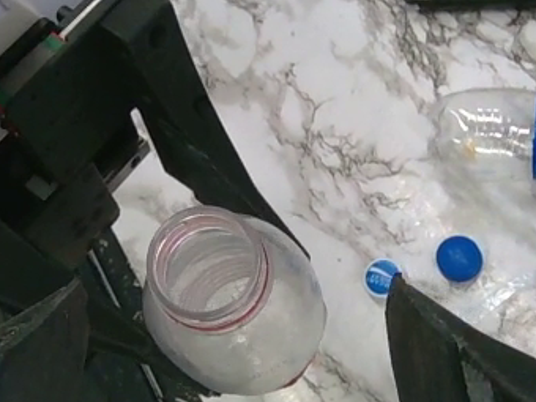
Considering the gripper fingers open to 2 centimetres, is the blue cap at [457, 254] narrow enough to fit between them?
No.
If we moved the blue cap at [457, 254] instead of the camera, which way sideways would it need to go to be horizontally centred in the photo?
Left.
